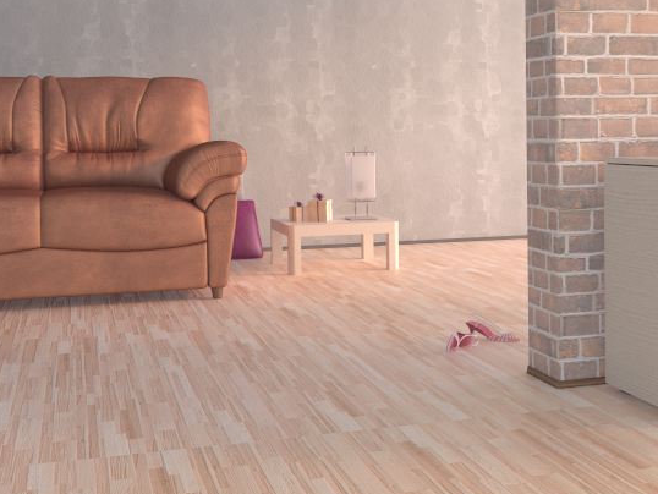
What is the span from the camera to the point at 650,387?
2.59 m

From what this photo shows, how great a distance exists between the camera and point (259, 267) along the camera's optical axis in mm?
5621

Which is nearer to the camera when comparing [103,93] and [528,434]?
[528,434]

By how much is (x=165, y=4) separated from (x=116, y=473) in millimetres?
4246

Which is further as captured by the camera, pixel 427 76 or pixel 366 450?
pixel 427 76

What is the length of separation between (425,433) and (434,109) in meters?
4.23

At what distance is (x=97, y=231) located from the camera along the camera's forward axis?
442cm

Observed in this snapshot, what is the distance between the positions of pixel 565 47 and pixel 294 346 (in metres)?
1.35

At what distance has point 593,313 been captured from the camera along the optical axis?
2866 mm

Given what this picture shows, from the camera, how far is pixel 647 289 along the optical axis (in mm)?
2578

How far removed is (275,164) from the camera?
20.8ft

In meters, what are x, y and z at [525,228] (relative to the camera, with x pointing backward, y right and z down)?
(-6.72, 1.23, -0.12)

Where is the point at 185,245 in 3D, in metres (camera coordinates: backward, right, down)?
(-4.52, -0.58, -0.01)

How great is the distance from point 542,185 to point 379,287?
6.37 feet

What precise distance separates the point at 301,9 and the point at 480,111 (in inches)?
49.5

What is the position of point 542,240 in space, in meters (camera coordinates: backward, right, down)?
(-2.92, 0.58, -0.02)

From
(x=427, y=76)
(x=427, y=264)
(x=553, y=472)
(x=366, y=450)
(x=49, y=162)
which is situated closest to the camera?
(x=553, y=472)

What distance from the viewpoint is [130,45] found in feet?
20.0

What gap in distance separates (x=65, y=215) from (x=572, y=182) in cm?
230

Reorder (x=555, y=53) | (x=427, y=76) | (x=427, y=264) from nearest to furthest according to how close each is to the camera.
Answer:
(x=555, y=53) → (x=427, y=264) → (x=427, y=76)

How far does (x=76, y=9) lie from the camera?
600cm

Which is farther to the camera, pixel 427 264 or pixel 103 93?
pixel 427 264

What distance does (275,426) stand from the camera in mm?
2607
